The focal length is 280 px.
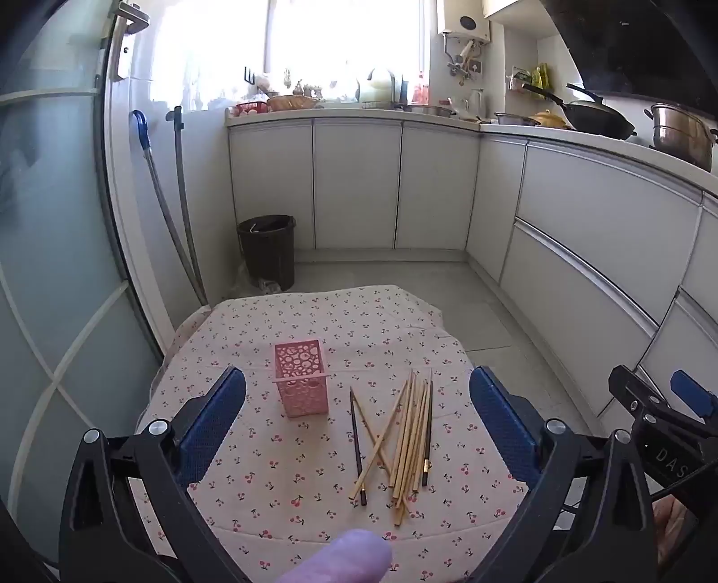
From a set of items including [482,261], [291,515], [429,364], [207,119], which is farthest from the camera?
[482,261]

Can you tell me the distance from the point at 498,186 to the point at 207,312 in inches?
47.54

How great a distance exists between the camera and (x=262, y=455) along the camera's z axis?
0.33 meters

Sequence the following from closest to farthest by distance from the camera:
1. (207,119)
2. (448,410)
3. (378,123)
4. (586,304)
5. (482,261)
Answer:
(448,410) < (586,304) < (207,119) < (378,123) < (482,261)

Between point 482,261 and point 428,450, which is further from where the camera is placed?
point 482,261

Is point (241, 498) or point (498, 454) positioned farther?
point (498, 454)

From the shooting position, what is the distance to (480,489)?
0.29 metres

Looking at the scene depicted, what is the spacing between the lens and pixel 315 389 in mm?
371

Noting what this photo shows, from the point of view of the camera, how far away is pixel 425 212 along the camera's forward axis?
132.4cm

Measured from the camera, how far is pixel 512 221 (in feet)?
3.23

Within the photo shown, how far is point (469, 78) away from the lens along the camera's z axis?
1.34 metres

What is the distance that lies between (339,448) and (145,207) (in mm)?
716

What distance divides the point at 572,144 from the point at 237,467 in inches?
43.79

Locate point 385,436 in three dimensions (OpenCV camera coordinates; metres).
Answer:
(0.039, 0.215, 0.374)

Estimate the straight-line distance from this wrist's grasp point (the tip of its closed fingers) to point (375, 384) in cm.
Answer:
35.8

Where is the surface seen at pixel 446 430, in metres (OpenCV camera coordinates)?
(0.136, 0.215, 0.379)

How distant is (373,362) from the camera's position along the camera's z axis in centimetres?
50.7

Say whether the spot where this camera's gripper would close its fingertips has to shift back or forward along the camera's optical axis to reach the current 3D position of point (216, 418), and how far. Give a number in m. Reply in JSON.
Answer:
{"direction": "back", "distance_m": 0.048}

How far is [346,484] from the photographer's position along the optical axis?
1.003ft

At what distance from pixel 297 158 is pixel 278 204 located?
24.1 cm

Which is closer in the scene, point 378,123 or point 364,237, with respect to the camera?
point 378,123

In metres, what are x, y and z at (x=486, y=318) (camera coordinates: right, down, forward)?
(0.533, 0.105, 1.068)

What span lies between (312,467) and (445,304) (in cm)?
95.5

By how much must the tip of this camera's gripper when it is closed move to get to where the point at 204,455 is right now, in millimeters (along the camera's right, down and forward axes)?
(-52, 20, -60)

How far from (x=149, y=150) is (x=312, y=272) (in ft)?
3.22

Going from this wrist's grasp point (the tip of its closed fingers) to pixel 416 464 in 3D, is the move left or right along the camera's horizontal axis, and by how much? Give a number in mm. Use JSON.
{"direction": "right", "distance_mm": 81}

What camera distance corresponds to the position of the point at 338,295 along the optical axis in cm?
69.7
